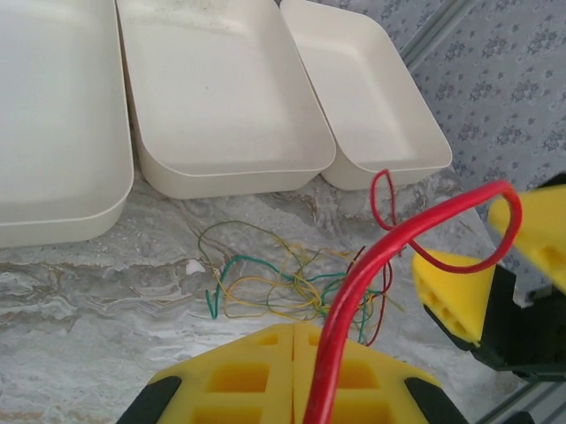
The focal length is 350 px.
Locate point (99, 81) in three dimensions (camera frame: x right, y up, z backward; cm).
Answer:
(-24.3, 16.9, -44.4)

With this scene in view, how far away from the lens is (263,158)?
1.678ft

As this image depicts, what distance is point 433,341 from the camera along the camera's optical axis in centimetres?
50.5

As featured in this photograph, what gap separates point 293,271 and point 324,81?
39.1 centimetres

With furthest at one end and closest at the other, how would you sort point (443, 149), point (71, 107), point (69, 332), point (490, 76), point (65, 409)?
point (490, 76) > point (443, 149) > point (71, 107) > point (69, 332) > point (65, 409)

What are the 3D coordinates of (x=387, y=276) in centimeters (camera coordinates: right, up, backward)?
(15.1, -9.5, -52.1)

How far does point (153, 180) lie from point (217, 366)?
1.175ft

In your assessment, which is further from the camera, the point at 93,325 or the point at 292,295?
the point at 292,295

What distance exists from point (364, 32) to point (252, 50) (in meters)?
0.262

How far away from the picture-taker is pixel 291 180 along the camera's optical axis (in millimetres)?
460

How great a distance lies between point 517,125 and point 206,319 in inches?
27.11

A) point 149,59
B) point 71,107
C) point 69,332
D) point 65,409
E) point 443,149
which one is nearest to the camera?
point 65,409

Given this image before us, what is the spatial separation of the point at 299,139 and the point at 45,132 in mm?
331

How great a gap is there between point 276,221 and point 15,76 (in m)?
0.357

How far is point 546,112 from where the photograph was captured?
0.639 meters

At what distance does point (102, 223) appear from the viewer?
0.330 m

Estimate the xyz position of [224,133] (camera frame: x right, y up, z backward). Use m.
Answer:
(-0.091, 0.114, -0.501)

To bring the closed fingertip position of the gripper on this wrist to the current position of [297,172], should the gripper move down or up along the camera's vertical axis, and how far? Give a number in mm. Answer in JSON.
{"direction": "up", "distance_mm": 85}

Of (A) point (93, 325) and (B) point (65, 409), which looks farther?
(A) point (93, 325)

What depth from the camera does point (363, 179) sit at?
1.695ft

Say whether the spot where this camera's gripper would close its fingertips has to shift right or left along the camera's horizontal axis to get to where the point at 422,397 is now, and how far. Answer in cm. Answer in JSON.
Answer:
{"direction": "right", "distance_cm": 2.1}

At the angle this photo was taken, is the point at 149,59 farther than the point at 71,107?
Yes

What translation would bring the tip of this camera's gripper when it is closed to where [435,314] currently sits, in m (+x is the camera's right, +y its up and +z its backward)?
(0.100, -0.035, -0.142)

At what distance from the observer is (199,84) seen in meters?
0.521

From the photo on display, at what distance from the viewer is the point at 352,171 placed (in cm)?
49.6

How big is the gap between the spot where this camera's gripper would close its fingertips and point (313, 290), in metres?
0.371

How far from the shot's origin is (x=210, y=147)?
1.578 feet
